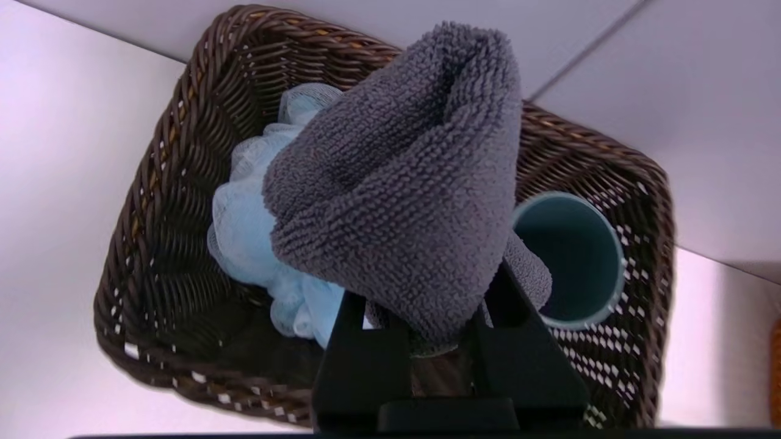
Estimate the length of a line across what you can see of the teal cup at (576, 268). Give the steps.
Real span ≈ 7.4 cm
Edges: (553, 192), (593, 324)
Apparent span = √((593 - 553)² + (324 - 192)²) = 138 px
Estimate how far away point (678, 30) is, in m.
0.172
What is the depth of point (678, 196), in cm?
29.8
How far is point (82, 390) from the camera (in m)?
0.245
